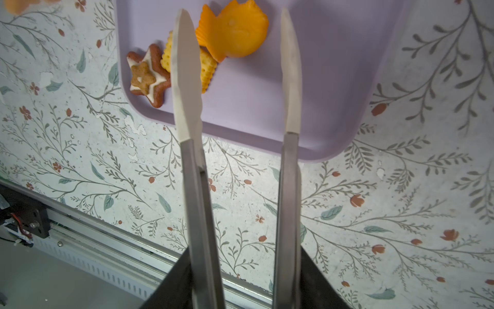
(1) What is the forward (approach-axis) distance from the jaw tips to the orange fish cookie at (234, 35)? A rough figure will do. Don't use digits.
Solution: Eighty-nine millimetres.
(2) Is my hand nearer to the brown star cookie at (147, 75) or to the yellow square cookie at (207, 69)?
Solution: The yellow square cookie.
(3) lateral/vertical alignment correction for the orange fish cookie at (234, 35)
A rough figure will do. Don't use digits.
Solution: Left nine millimetres / up one hundred three millimetres.
